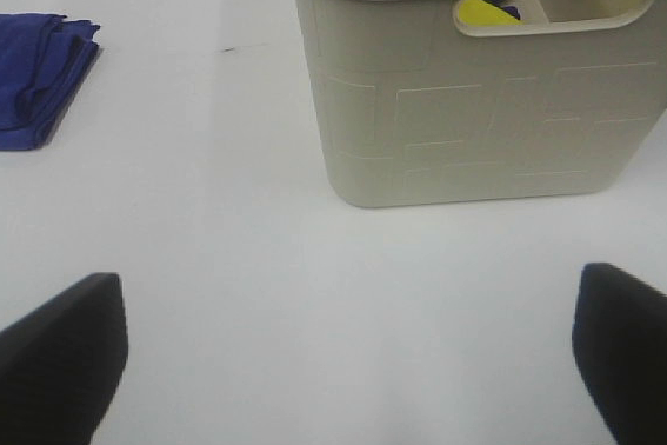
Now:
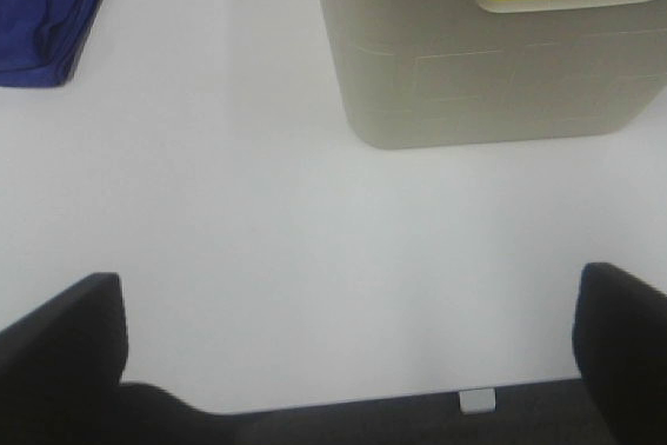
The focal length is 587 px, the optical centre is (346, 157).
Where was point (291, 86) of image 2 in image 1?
[273, 148]
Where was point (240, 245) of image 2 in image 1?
[213, 305]
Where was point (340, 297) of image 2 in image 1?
[320, 360]
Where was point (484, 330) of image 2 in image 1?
[477, 395]
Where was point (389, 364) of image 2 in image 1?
[374, 434]
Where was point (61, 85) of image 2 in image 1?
[38, 148]
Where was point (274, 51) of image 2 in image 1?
[258, 116]
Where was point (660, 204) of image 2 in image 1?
[653, 261]
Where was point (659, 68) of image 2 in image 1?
[637, 110]
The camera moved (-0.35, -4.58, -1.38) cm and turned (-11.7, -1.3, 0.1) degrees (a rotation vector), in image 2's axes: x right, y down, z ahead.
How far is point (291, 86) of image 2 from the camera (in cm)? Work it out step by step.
Match in image 1: (273, 148)
Lens distortion: small
Corrected for the turn = (273, 148) rotated by (11.7, 1.3, -0.1) degrees = (285, 26)
Disparity in y = 26 - 86 = -60 px
Pixels from centre = 26 - 157 = -131 px
Depth = (focal length * move down - pixels from centre * move ahead) / disparity = (587 * (-4.58) - (-131) * (-1.38)) / (-60) = (-2688.46 - 180.78) / (-60) = -2869.24 / (-60) = 47.8 cm
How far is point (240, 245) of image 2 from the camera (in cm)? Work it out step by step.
Match in image 1: (213, 305)
Lens distortion: small
Corrected for the turn = (213, 305) rotated by (11.7, 1.3, -0.1) degrees = (231, 182)
Disparity in y = 182 - 245 = -63 px
Pixels from centre = 182 - 157 = 25 px
Depth = (focal length * move down - pixels from centre * move ahead) / disparity = (587 * (-4.58) - 25 * (-1.38)) / (-63) = (-2688.46 - (-34.5)) / (-63) = -2653.96 / (-63) = 42.1 cm
